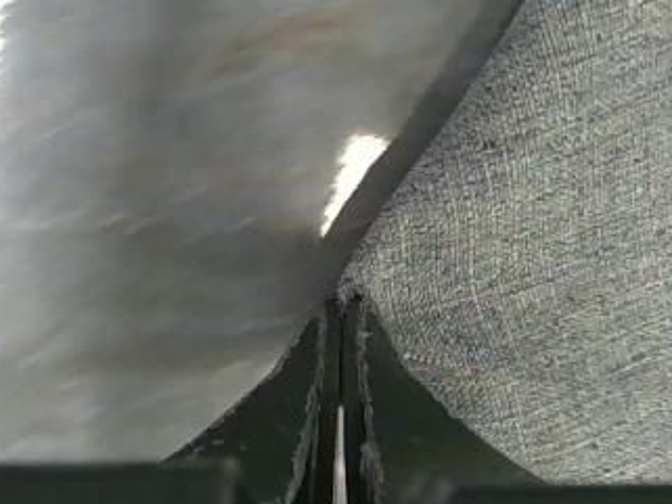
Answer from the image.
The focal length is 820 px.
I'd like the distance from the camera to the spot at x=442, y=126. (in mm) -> Its depth is about 149 millimetres.
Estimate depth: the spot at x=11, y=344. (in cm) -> Roughly 14.4 centimetres.
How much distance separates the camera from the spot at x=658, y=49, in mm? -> The camera is 147 millimetres from the spot at x=658, y=49.
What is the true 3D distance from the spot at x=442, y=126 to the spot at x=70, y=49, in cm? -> roughly 6.6 centimetres
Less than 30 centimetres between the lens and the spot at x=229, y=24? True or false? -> true
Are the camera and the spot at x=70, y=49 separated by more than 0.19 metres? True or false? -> false
